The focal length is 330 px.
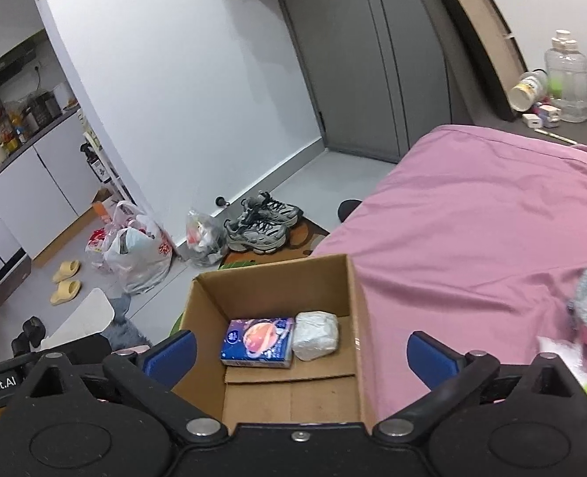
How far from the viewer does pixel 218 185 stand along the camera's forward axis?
1356 millimetres

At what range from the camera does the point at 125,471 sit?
0.126 feet

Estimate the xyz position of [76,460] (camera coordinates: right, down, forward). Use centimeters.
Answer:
(-3.8, 3.8, 3.8)

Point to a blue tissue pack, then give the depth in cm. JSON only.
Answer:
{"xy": [259, 342], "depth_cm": 31.6}

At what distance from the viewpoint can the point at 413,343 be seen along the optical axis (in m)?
0.118

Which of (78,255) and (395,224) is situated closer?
(395,224)

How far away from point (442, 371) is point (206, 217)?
1178 mm

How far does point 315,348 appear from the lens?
29.8 cm

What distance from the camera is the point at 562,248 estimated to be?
294mm

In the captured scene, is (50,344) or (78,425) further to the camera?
(50,344)

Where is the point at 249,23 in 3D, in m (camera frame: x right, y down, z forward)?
(-0.190, -0.919, 1.175)

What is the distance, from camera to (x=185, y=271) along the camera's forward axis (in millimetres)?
1268

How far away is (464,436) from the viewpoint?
0.047 metres

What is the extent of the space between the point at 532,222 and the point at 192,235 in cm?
111.8

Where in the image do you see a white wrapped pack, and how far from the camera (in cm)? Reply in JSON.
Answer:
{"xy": [317, 336], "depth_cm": 29.8}

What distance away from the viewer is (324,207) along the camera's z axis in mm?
1317

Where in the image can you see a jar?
[566,83]

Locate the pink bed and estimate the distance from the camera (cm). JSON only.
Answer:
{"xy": [490, 228], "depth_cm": 35.9}

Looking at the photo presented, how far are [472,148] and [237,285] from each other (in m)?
0.435

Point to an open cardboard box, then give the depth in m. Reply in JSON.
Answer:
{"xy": [358, 311], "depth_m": 0.240}

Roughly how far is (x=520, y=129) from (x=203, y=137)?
3.599 ft

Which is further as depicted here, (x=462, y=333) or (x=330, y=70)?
(x=330, y=70)
